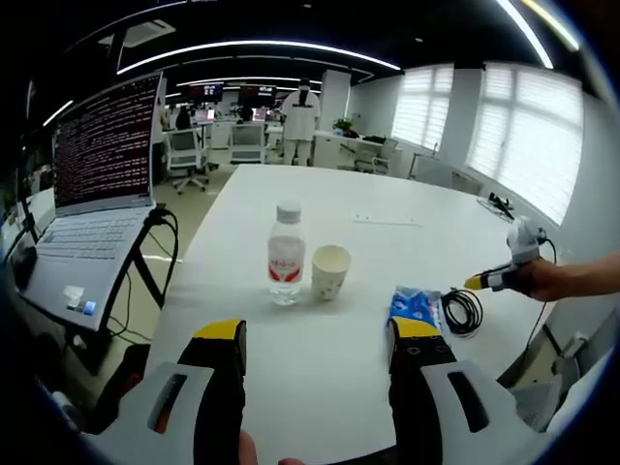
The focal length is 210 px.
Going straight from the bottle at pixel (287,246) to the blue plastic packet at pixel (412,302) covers 250 millimetres.
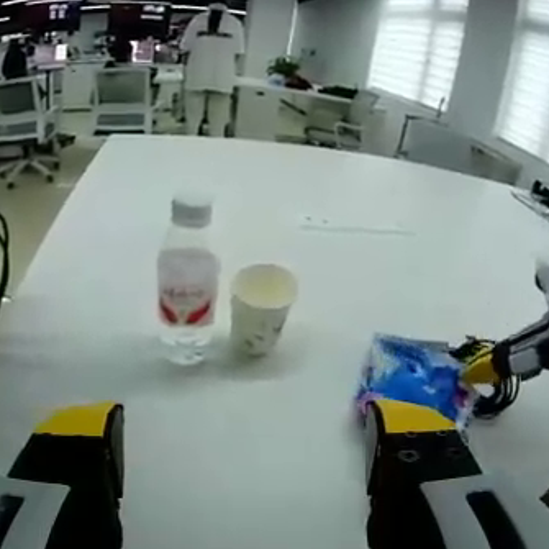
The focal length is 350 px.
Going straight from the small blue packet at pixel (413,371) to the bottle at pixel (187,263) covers 260 millimetres.
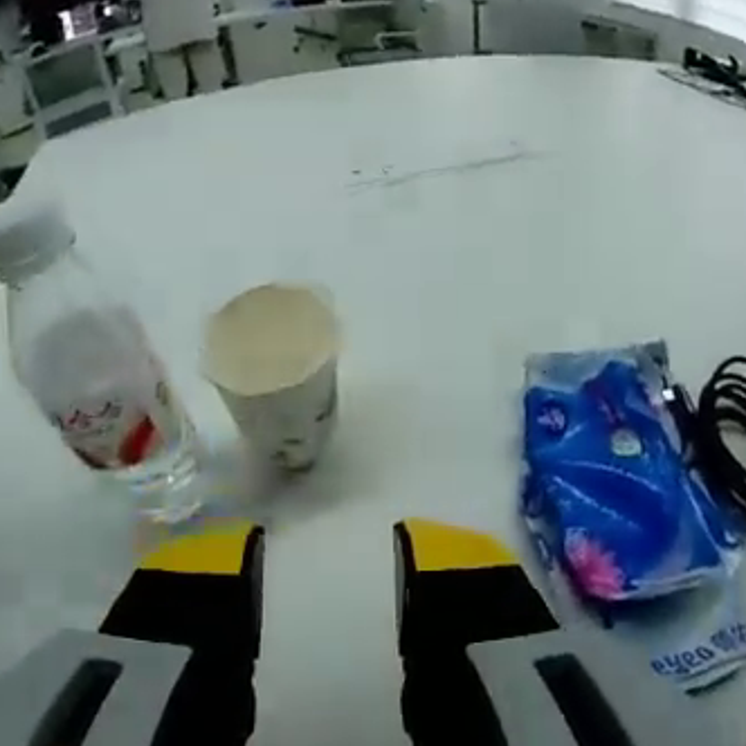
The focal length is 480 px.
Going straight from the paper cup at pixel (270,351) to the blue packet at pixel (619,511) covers 183 millimetres.
